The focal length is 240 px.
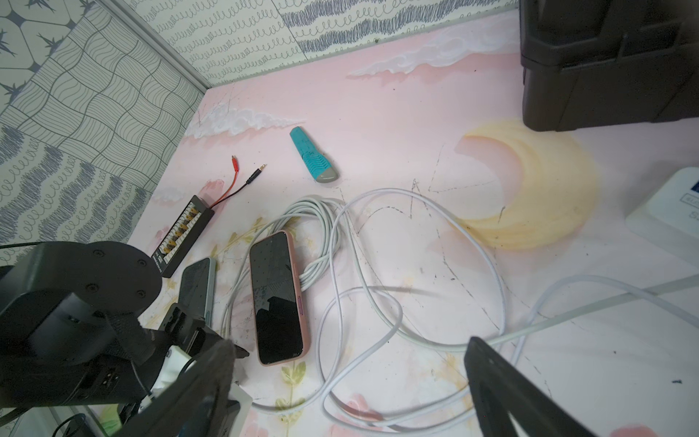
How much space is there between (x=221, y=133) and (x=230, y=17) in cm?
23.1

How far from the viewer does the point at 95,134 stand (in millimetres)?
568

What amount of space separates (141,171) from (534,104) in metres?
0.838

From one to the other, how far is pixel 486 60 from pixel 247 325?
0.482 m

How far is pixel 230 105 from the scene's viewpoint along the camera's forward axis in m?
0.623

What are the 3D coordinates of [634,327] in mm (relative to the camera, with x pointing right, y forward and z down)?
(223, 189, 82)

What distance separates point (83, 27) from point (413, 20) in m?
0.712

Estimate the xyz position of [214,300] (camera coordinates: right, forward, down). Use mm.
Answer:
(-212, 394, 131)

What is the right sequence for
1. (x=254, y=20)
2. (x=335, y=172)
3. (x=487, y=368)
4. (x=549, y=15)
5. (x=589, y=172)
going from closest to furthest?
(x=487, y=368) < (x=549, y=15) < (x=589, y=172) < (x=335, y=172) < (x=254, y=20)

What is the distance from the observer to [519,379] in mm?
72

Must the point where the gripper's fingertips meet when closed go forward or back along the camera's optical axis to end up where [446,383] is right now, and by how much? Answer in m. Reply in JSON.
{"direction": "forward", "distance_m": 0.131}

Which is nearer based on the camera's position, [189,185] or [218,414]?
[218,414]

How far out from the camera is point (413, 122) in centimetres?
35.5

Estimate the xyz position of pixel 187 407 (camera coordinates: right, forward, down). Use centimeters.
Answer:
(-4.5, 7.0, 5.2)

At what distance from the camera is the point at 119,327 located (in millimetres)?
186

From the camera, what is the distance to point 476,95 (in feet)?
1.072

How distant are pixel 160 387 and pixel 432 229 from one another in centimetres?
30.9

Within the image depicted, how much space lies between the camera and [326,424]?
10.11 inches

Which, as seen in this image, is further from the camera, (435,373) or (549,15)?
(435,373)

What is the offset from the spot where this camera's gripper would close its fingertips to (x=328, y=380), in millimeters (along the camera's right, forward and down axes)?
(-20, 175, 121)

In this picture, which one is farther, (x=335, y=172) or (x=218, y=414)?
(x=335, y=172)

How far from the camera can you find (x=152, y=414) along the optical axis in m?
0.062

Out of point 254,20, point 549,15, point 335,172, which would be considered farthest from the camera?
point 254,20

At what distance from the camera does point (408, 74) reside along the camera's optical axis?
1.299ft

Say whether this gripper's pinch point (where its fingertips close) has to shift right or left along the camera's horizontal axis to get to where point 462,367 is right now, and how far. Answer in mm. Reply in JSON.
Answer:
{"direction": "right", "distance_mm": 107}

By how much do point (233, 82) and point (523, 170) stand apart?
700mm

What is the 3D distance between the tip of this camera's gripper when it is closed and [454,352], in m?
0.186
